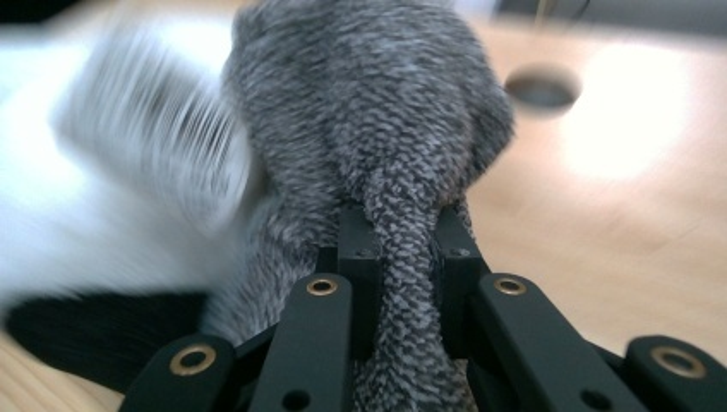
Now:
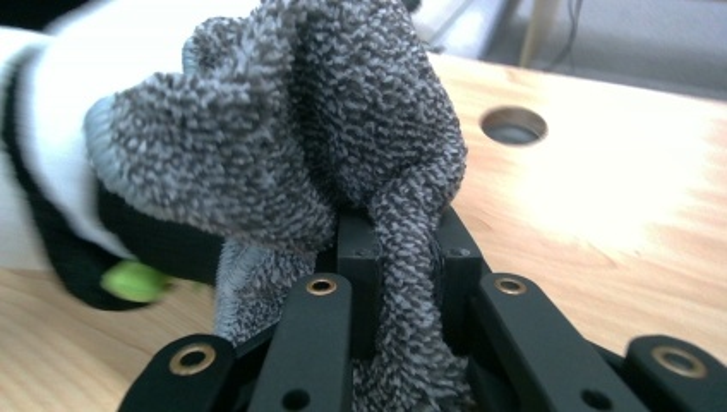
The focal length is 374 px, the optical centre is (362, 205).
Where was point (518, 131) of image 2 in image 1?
[549, 91]
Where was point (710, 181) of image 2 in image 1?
out of view
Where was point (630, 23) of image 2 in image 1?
out of view
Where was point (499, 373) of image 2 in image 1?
on the gripper
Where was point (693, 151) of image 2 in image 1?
out of view
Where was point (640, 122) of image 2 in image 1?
[689, 77]
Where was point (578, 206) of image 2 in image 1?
[619, 175]
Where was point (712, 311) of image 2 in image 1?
out of view
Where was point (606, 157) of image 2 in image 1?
[649, 118]
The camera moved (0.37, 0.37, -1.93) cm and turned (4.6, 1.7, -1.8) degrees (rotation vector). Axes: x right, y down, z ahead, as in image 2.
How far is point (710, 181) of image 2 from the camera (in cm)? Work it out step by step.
Same point in image 1: out of view, so can't triangulate
Depth ≈ 23.4 cm
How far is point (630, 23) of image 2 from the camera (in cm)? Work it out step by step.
Same point in image 1: out of view, so can't triangulate
Depth ≈ 163.4 cm
